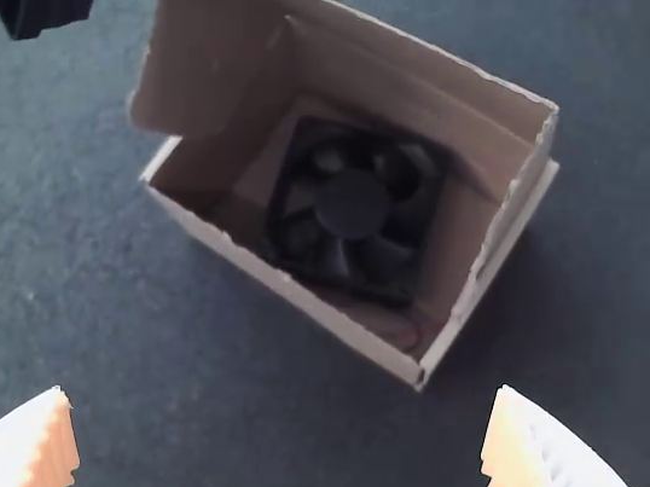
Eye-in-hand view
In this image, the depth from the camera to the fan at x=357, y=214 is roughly 36.7 cm.
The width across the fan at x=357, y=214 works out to 9.1 cm.
